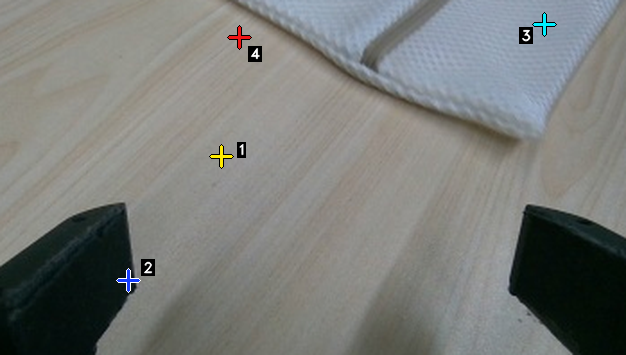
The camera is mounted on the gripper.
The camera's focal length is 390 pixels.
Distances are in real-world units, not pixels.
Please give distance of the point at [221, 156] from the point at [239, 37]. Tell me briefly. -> Looks like 6.5cm.
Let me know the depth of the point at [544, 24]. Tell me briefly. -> Roughly 20.6cm.
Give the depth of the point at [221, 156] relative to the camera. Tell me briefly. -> Somewhere near 13.9cm.
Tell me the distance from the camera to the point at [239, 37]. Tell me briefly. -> Maybe 17.3cm.
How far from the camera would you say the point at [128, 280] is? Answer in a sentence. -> I'd estimate 8.3cm.
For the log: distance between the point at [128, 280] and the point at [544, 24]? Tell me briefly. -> Roughly 22.3cm.
